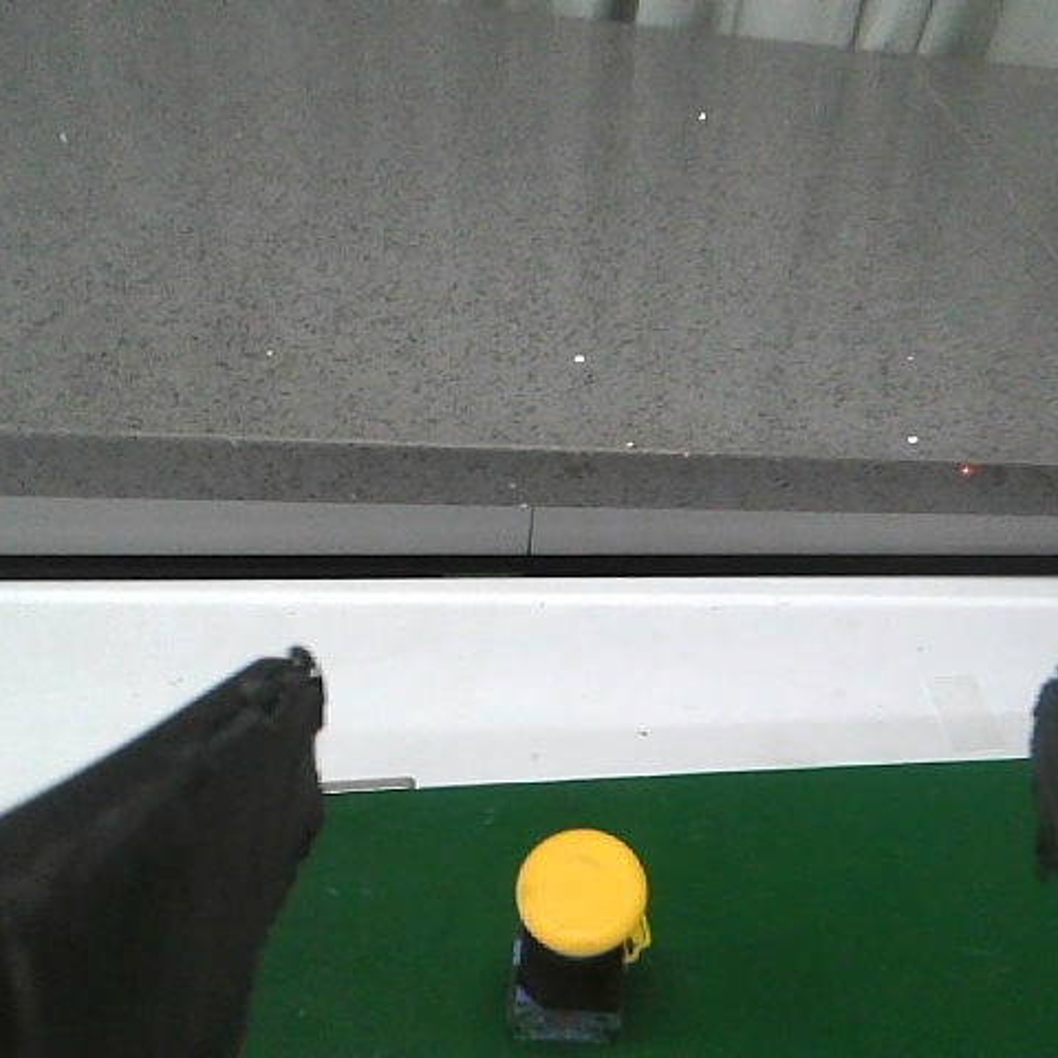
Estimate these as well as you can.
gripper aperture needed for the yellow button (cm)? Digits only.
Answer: 3.8
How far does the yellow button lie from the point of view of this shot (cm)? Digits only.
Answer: 31.6
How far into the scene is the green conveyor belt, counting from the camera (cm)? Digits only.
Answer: 40.2
